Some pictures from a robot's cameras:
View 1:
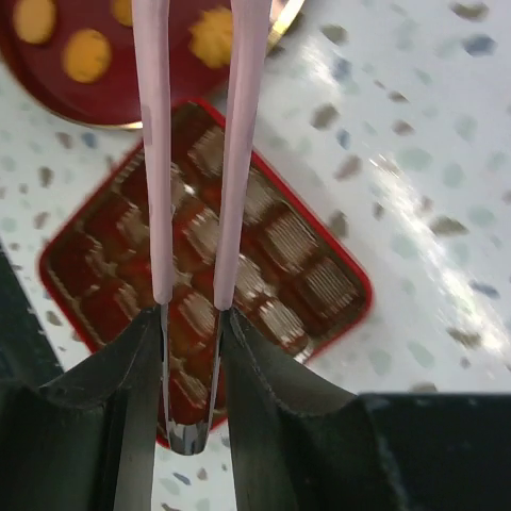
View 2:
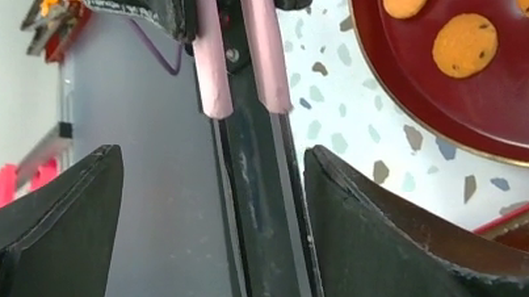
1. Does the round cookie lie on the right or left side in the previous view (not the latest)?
Left
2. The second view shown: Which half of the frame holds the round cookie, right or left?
Right
